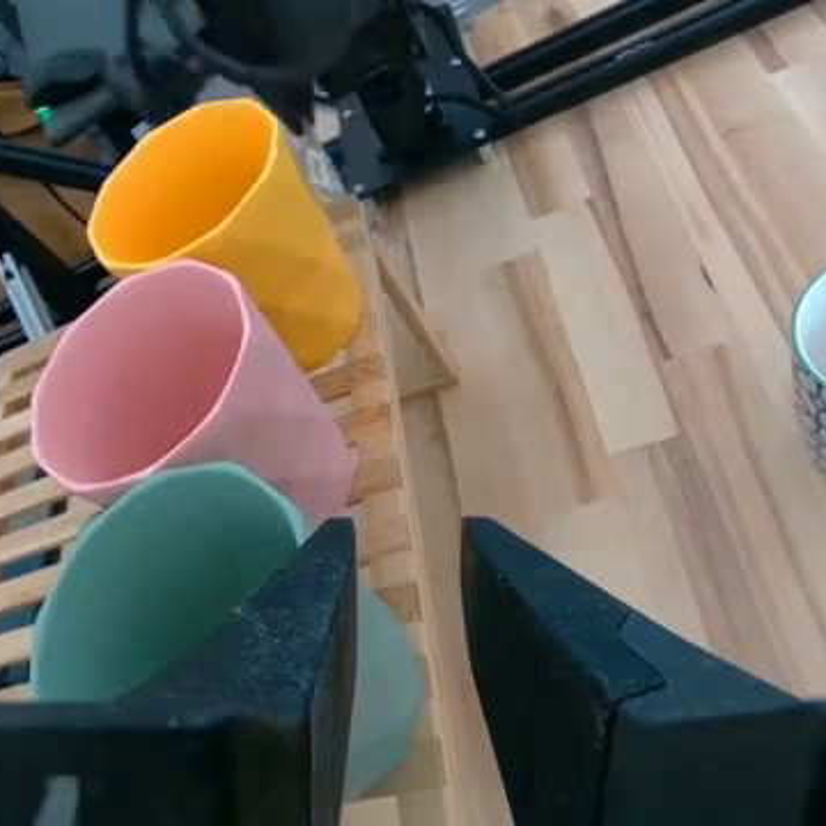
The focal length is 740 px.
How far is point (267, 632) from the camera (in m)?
0.07
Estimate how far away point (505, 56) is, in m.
0.64
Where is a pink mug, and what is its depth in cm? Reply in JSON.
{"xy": [175, 388], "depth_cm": 28.7}
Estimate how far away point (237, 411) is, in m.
0.23
